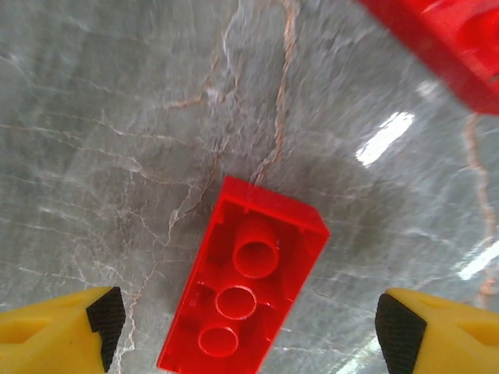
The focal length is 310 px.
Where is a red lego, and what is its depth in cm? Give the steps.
Pixel: (245, 292)
Edges: (191, 270), (291, 307)
Span in pixels = √((291 - 191)² + (307 - 270)²) = 107 px
True span ≈ 3.1 cm
Depth = focal length × true span / span in pixels = 310 × 3.1 / 107 = 9.0 cm
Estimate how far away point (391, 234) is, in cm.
10.8
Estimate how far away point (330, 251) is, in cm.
11.0
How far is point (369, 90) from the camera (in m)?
0.093
